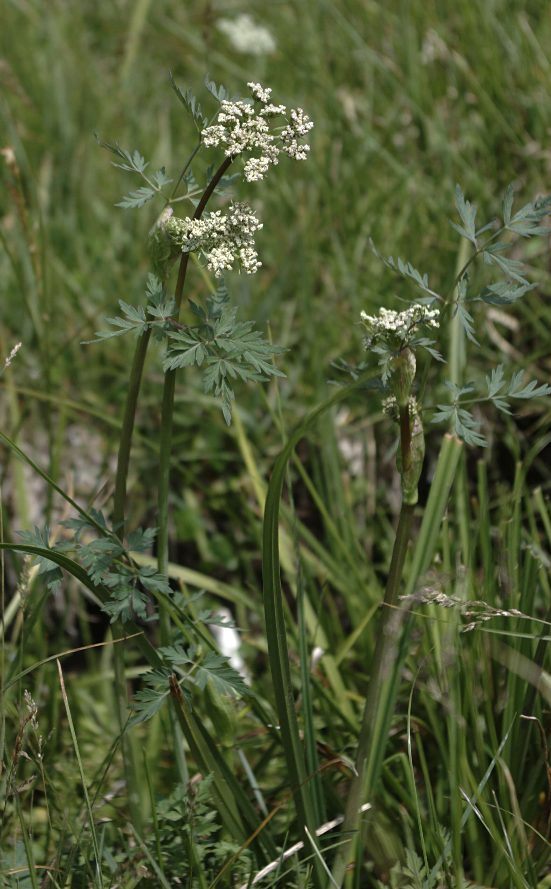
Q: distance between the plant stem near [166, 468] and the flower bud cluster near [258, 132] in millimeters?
Roughly 168mm.

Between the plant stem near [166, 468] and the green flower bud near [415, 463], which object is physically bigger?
The plant stem.

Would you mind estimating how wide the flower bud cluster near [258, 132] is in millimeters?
Roughly 46mm.

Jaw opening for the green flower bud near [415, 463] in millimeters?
Roughly 12mm.

